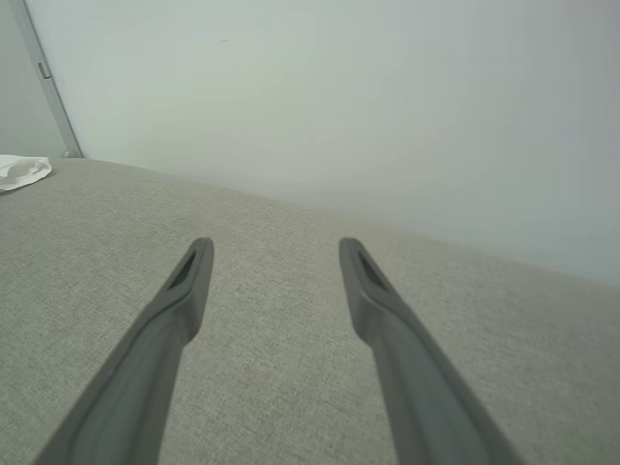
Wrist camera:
- How far off is the spot at (x=49, y=391) from whoever took this picture? In mm, please. No need to be exact.
- 163 mm
- Compare the depth of the spot at (x=453, y=231) and the spot at (x=528, y=29). Which is farther?
- the spot at (x=453, y=231)
- depth from camera for the spot at (x=47, y=104)
In mm, please. No need to be exact.
- 695 mm
